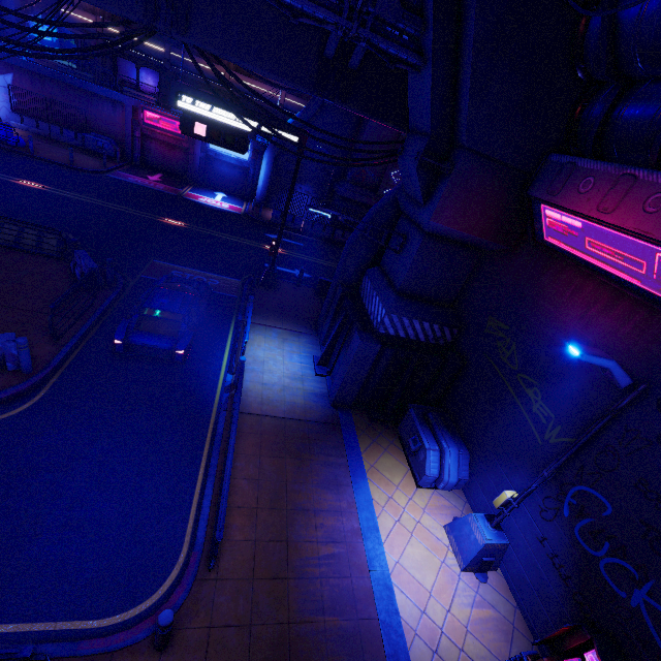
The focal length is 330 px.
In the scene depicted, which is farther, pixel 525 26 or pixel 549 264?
pixel 549 264

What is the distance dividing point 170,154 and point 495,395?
31.9m

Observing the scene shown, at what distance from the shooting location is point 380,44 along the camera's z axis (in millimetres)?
7496

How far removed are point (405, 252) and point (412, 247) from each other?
1.34ft

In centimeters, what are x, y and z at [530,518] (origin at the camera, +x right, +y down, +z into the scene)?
(475, 448, 785)

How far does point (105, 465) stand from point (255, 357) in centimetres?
552

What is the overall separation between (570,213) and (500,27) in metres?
4.04

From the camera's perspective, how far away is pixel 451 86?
762 centimetres

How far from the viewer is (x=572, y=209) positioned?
7164 mm

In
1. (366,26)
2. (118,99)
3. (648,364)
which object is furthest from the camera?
(118,99)

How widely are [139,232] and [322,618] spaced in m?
18.8

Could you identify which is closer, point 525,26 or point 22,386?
point 525,26

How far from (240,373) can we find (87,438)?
151 inches

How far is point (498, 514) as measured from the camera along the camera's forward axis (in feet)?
25.9

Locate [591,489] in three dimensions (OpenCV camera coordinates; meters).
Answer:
(5.33, 3.24, 6.75)

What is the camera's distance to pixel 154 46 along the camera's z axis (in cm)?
2805

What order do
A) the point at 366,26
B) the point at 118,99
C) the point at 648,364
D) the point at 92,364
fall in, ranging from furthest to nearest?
the point at 118,99 → the point at 92,364 → the point at 366,26 → the point at 648,364

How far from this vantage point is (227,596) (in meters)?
6.16

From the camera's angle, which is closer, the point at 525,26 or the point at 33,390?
the point at 525,26

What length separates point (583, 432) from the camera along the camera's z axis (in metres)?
7.11

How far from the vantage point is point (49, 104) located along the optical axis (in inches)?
1003

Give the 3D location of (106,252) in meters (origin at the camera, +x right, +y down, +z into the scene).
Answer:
(-10.24, -3.57, 15.14)

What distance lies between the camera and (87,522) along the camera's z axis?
21.6 feet
